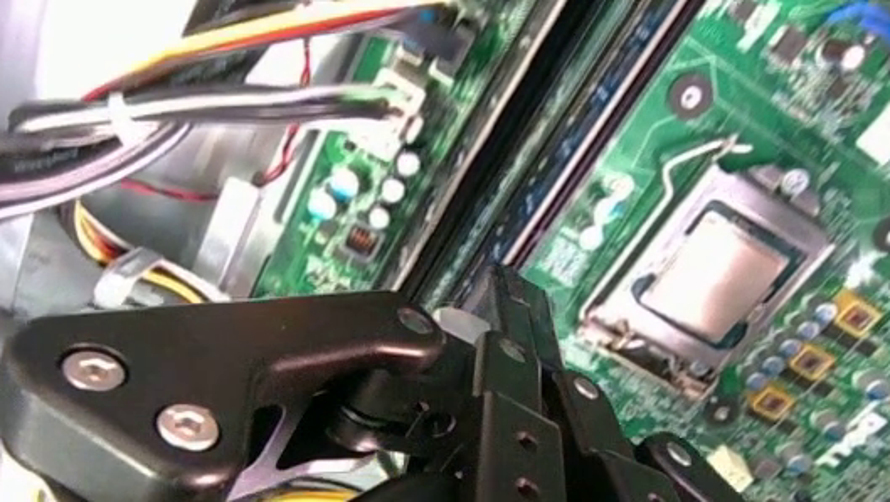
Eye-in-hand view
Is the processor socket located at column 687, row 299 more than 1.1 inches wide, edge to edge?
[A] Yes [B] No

A

